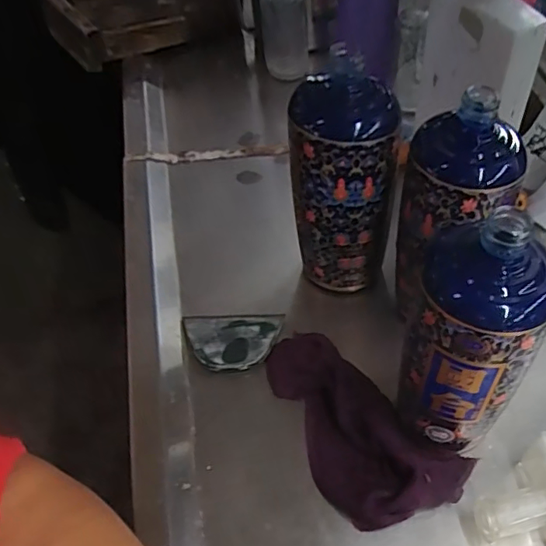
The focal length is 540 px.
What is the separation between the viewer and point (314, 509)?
0.355 meters

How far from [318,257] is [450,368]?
0.200 meters

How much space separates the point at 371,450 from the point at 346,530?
2.41 inches

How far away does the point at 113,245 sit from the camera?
138.3 cm

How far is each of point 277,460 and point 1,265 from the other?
1.354 metres

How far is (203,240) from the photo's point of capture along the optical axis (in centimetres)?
61.1

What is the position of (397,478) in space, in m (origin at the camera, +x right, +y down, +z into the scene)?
(0.085, 0.142, 0.343)

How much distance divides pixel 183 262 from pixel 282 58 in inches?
11.70

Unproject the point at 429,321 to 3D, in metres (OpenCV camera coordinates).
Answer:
(0.088, 0.028, 0.290)

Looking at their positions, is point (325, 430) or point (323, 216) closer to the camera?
point (325, 430)

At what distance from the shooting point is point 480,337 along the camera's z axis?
10.65 inches

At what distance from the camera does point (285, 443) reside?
396mm

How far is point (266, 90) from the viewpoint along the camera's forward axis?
0.746 m

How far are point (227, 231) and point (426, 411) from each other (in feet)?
1.110

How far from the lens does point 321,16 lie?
2.538ft

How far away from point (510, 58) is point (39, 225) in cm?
123.2

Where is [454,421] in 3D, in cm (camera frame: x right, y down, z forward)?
(12.0, 9.8, 32.9)

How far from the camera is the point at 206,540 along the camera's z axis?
1.148ft

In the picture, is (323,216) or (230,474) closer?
(230,474)

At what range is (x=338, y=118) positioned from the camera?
16.05 inches
